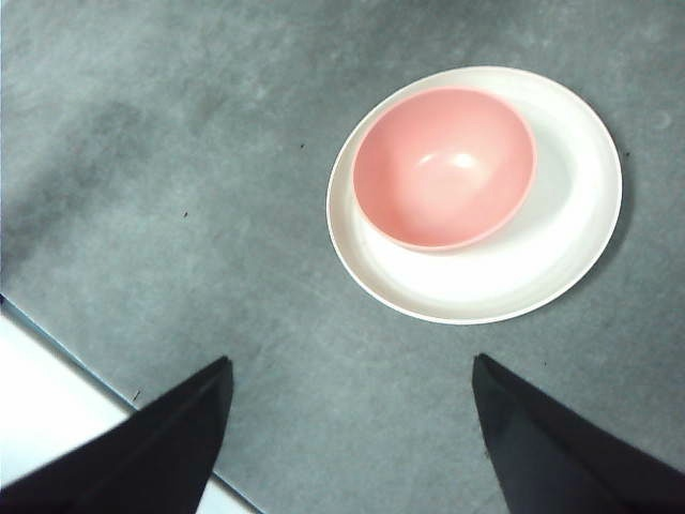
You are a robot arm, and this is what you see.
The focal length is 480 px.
sideways alignment to the white plate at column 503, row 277	104 millimeters right
tool tip to the white plate along axis	200 millimeters
the bowl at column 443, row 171 left-right relation to gripper	right
the bowl approach-axis distance ahead of gripper	274 millimeters
